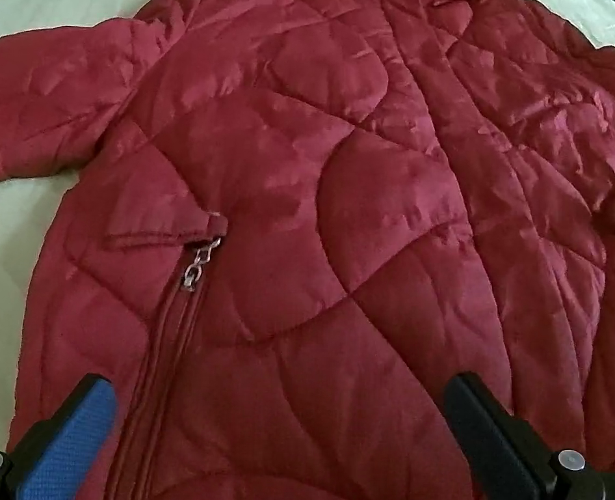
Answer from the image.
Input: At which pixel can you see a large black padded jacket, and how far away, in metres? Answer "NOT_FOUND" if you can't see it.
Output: NOT_FOUND
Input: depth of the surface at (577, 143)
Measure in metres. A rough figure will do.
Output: 0.30m
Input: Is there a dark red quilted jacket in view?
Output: yes
